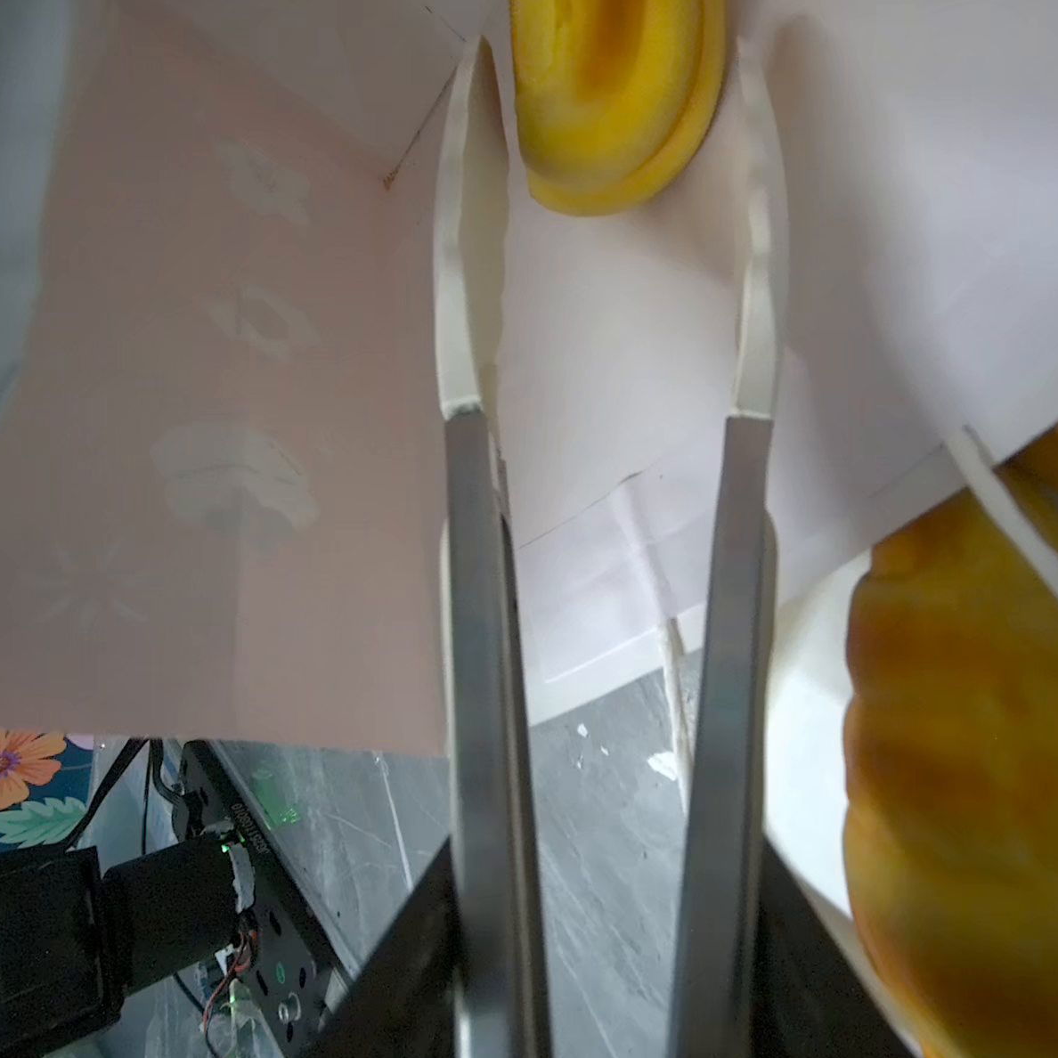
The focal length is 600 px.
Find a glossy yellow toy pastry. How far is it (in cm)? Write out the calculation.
Location: (610, 82)
Edges: (515, 108), (718, 108)
Size in the image = 718 - 515 = 203 px
True size ~ 4.7 cm
Depth = focal length * true size / size in the image = 600 * 4.7 / 203 = 13.9 cm
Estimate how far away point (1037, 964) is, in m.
0.082
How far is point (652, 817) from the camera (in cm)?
20.1
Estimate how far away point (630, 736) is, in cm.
20.7
